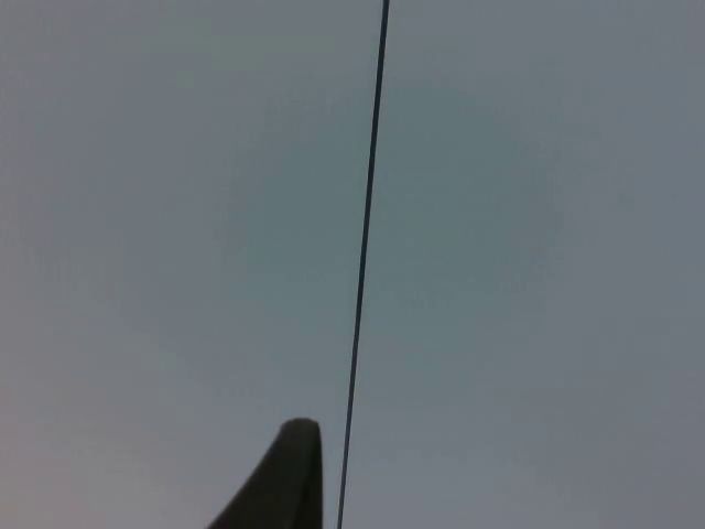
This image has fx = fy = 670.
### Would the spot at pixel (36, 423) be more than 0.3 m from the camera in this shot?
Yes.

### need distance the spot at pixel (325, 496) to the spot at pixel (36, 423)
Best guess: 0.222 m.

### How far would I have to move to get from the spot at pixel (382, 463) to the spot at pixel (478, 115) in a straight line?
That's roughly 0.274 m.

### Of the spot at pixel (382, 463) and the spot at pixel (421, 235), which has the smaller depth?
The spot at pixel (421, 235) is in front.

